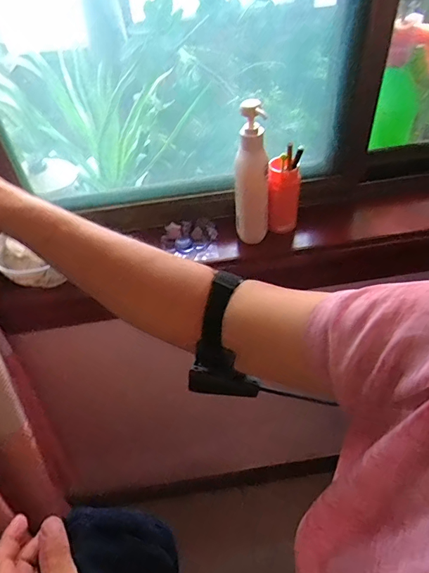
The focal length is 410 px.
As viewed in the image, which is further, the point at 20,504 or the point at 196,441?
the point at 196,441

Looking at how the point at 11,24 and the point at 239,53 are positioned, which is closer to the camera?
the point at 239,53

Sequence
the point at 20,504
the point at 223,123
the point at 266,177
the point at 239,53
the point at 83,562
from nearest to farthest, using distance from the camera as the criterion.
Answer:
the point at 83,562, the point at 266,177, the point at 20,504, the point at 239,53, the point at 223,123

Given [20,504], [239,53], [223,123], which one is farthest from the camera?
[223,123]

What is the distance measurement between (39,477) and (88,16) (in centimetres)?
103.3

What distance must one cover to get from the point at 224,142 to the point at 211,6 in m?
0.31

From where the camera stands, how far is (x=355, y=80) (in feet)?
2.53

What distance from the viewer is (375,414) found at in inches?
10.70

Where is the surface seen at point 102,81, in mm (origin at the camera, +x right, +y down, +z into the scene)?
(-288, -526, 1060)

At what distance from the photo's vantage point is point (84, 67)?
1.10 m

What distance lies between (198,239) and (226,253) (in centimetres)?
5.6

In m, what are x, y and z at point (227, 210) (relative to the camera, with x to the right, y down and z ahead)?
(0.021, -0.122, 0.668)

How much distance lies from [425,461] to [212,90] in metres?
1.00

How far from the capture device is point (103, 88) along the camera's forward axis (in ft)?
3.50

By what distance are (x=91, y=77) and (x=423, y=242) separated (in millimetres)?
919

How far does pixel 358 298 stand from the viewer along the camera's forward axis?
0.28m

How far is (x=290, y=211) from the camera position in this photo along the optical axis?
62.4 centimetres

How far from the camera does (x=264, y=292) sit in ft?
1.14

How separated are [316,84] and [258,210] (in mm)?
427

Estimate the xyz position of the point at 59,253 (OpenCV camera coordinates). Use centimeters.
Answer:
(-13.2, -2.8, 35.1)

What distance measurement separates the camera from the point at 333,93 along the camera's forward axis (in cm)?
84.1

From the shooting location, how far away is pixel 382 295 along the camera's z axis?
0.27m

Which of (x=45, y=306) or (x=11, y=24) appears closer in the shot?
(x=45, y=306)
